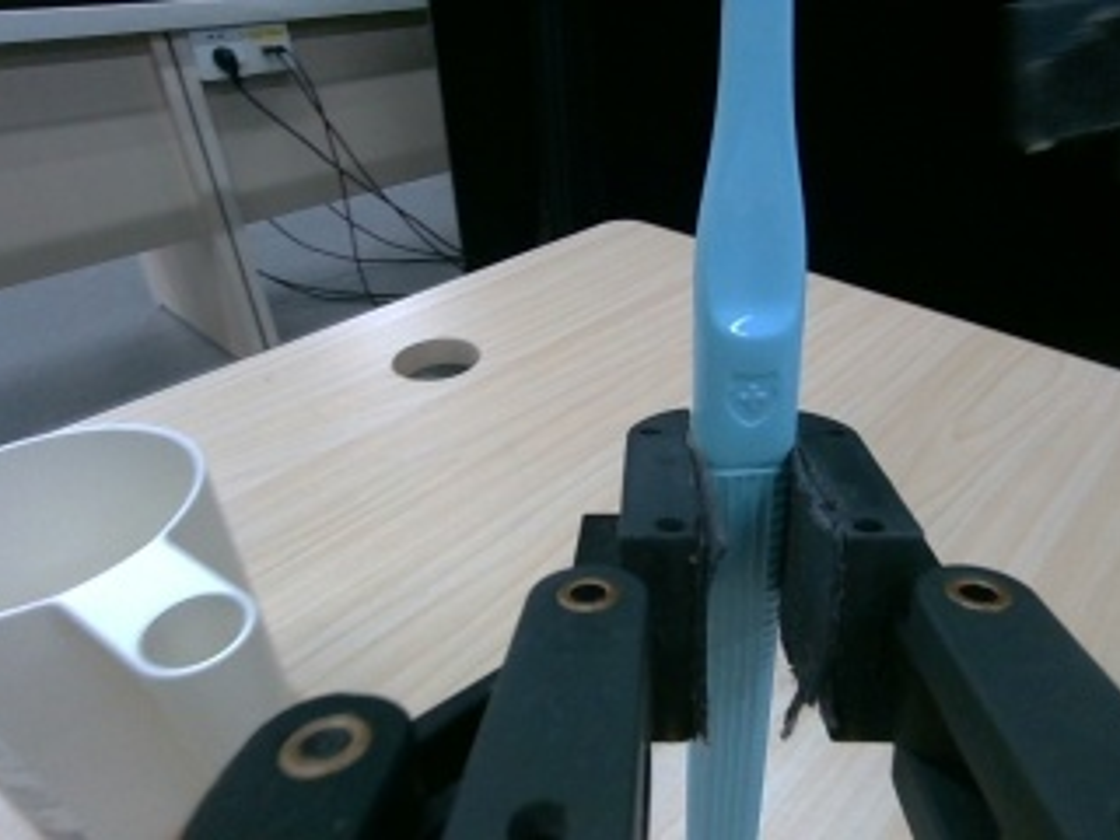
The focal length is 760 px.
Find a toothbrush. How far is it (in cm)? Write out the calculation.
Position in the image: (750, 222)
Endpoints: (694, 418), (796, 421)
Size in the image = √((796 − 694)² + (421 − 418)²) = 102 px
Physical size ≈ 1.1 cm
Depth = focal length × physical size ÷ size in the image = 760 × 1.1 ÷ 102 = 8.2 cm
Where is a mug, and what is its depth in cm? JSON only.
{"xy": [61, 663], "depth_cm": 16.2}
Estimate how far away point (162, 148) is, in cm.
127.4
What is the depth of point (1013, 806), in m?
0.050
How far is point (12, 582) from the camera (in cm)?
20.6
